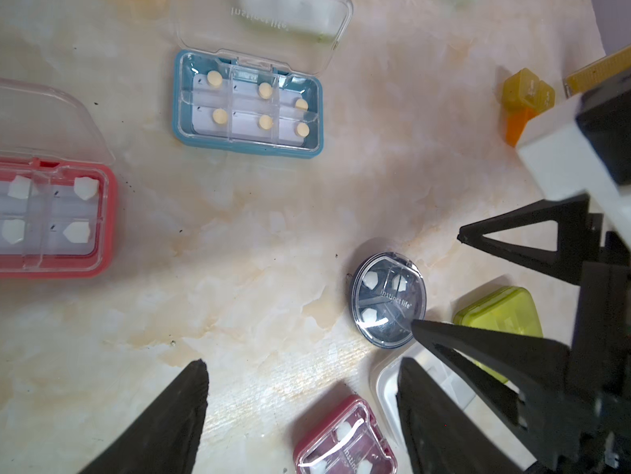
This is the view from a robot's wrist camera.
(1) How far sideways must you move the gripper to be aligned with the pink pillbox at x=107, y=226?
a) right: 11.8 cm
b) left: 11.8 cm
Solution: b
(2) Where is the maroon square pillbox at x=345, y=442 left-right relative to the gripper fingers, and how far?
a) left: 3.7 cm
b) right: 3.7 cm
Solution: b
(3) You're looking through the wrist camera. How would you move to aim straight at the blue pillbox at x=248, y=113?
a) left: 4.0 cm and up: 6.6 cm
b) right: 4.0 cm and up: 6.6 cm
c) left: 4.0 cm and down: 6.6 cm
d) right: 4.0 cm and down: 6.6 cm
Solution: a
(4) Which direction along the image's vertical axis must the gripper shift to point at the pink pillbox at x=107, y=226?
a) down
b) up
Solution: b
